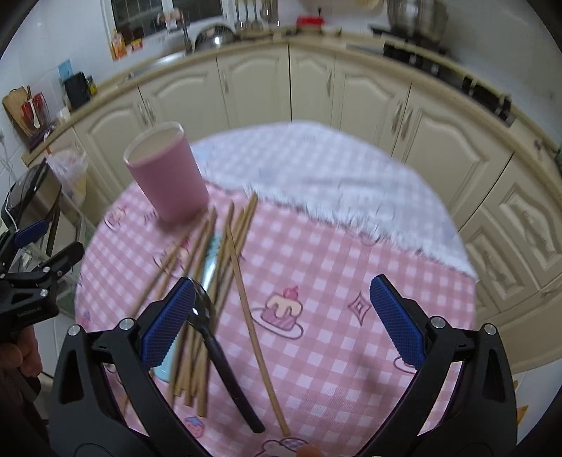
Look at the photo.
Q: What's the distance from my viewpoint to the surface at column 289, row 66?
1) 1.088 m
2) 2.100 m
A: 1) 1.088 m
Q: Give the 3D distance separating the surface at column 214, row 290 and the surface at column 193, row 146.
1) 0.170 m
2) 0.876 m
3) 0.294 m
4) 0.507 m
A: 3) 0.294 m
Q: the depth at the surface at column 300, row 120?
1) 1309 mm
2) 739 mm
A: 1) 1309 mm
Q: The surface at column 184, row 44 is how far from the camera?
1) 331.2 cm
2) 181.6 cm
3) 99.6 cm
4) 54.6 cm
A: 3) 99.6 cm
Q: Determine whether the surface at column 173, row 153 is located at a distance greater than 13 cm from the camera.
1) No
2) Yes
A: 2) Yes
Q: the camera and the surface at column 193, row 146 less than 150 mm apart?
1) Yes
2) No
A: 2) No
